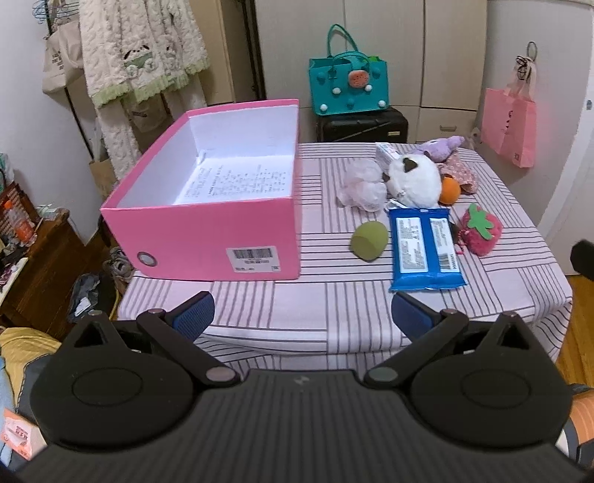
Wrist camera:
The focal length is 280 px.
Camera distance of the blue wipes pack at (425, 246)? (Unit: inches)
11.7 in.
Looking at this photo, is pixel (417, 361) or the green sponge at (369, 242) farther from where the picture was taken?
The green sponge at (369, 242).
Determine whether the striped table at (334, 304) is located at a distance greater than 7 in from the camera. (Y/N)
Y.
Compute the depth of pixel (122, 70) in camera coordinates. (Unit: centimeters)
62.0 cm.
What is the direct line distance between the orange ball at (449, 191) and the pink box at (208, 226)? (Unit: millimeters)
327 mm.
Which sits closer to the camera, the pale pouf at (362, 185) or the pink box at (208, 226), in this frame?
The pink box.
